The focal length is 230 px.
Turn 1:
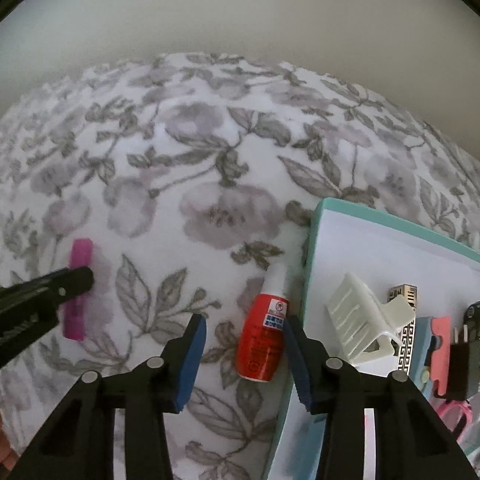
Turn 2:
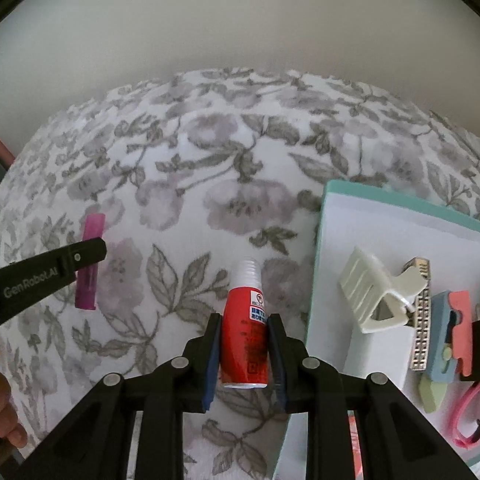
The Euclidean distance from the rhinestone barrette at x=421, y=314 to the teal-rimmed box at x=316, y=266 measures 8.7 centimeters.
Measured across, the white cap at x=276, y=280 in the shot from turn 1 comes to 1.5 centimeters.
